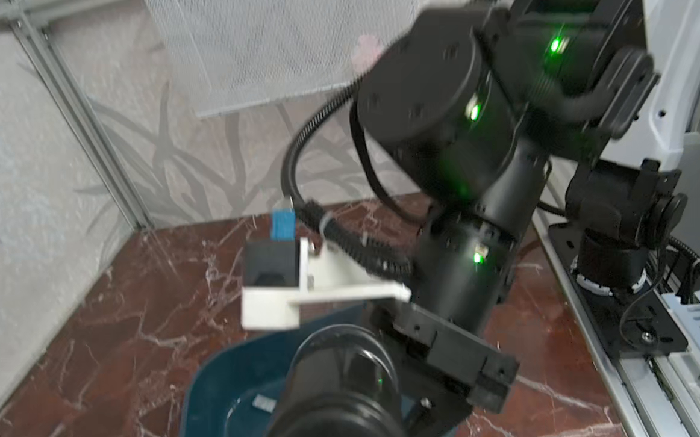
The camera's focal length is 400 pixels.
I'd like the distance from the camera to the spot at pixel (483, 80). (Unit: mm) 175 mm
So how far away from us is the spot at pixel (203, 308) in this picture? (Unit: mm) 575 mm
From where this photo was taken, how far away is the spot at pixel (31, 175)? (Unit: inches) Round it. 25 in
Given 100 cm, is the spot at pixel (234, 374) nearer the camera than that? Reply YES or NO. YES
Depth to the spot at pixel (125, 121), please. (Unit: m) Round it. 0.75 m
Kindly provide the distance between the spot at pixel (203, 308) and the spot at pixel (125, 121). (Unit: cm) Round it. 40 cm
